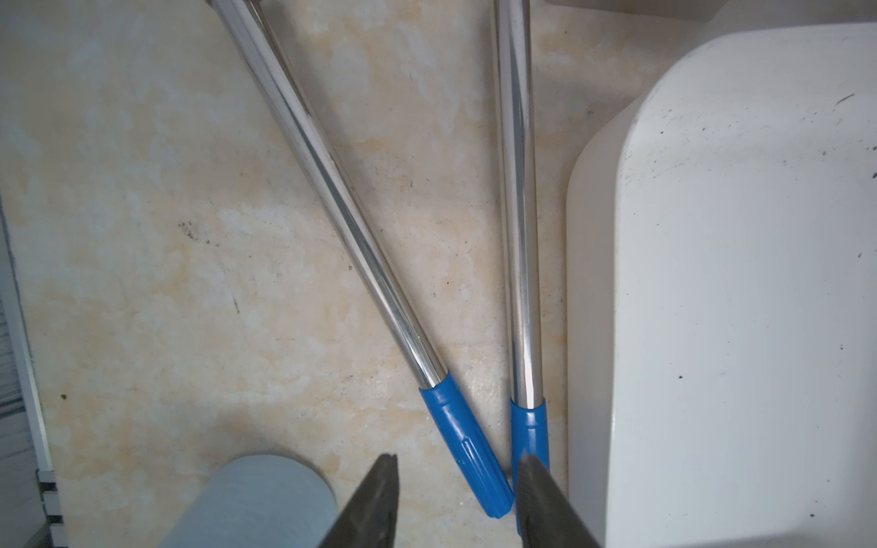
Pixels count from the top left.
Compute the distance from the fingertips to the box at <735, 284>.
A) 5 in
B) 9 in
=> B
